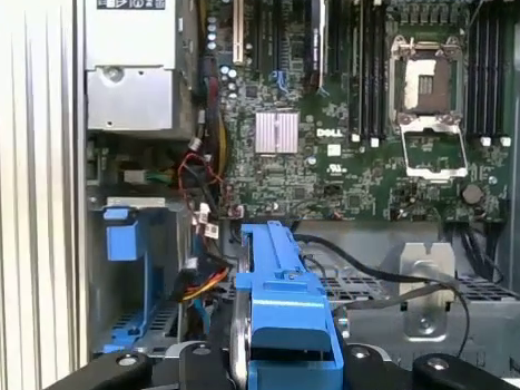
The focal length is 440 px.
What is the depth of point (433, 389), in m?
0.098
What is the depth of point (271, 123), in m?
0.454
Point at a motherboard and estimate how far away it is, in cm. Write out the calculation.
Location: (361, 56)
Edge pixels: (211, 72), (512, 76)
Size in the image = √((512 − 211)² + (76 − 72)²) = 301 px
Physical size ≈ 31.6 cm
Distance from the camera = focal length × physical size ÷ size in the image = 440 × 31.6 ÷ 301 = 46.2 cm
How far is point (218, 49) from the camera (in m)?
0.453
